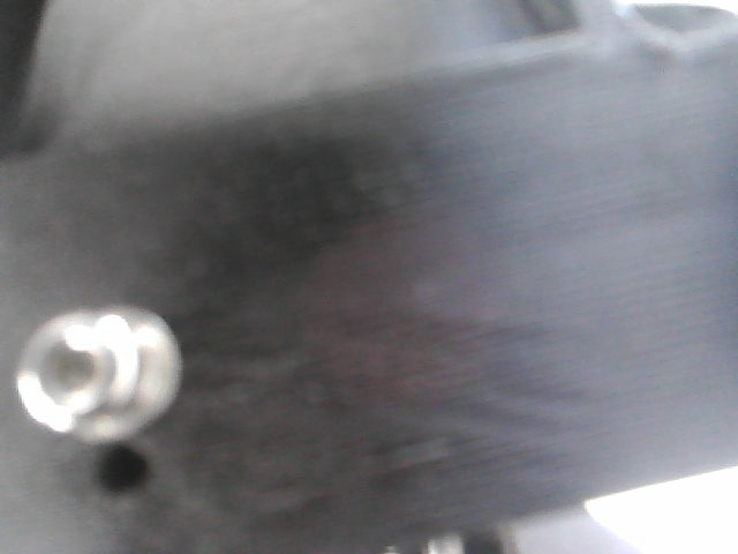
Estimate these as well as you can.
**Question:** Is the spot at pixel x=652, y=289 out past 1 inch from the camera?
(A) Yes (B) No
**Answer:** A

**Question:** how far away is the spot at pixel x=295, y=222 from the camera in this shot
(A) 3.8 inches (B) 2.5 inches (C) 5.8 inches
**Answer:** B

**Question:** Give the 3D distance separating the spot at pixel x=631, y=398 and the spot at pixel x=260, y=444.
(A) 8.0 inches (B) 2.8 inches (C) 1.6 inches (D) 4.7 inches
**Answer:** C

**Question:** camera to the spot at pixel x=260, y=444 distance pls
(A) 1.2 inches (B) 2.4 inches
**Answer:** B

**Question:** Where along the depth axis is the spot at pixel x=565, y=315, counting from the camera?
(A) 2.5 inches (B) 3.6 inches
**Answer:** A

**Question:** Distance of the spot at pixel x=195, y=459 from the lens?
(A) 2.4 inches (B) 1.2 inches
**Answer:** A

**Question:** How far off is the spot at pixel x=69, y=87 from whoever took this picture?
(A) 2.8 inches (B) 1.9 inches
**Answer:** A

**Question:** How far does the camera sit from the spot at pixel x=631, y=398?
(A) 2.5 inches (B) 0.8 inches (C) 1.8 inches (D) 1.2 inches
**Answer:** A

